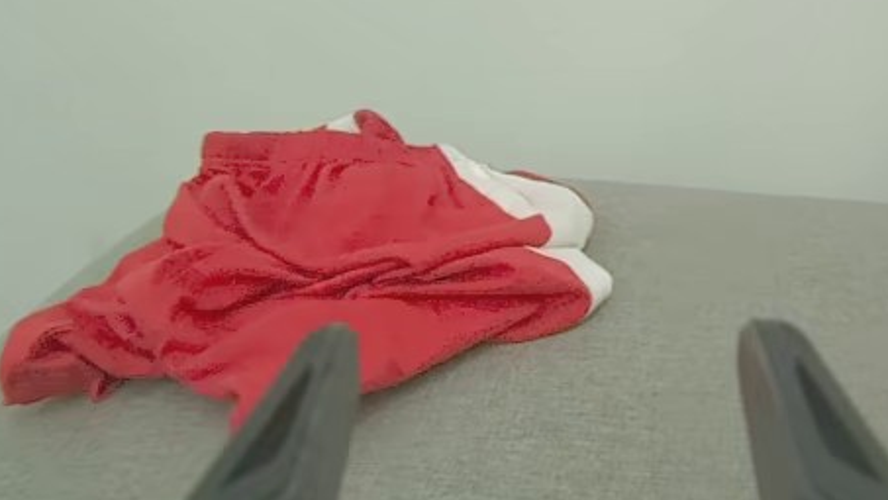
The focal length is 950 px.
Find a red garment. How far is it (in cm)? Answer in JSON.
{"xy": [349, 228], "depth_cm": 37.8}
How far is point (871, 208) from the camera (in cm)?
47.6
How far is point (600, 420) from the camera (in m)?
0.312
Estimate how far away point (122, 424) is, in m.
0.327
